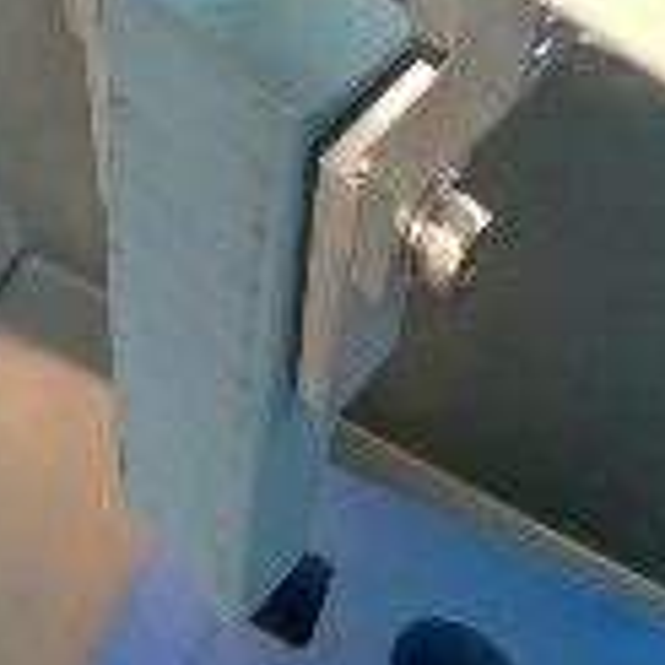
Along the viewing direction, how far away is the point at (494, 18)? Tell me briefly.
Close to 9.8 cm.

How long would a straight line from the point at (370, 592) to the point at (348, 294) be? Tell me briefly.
Roughly 19.8 cm in a straight line.

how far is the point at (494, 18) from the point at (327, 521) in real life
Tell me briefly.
Approximately 23.5 cm.

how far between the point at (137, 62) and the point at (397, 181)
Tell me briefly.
Estimated: 4.1 cm.

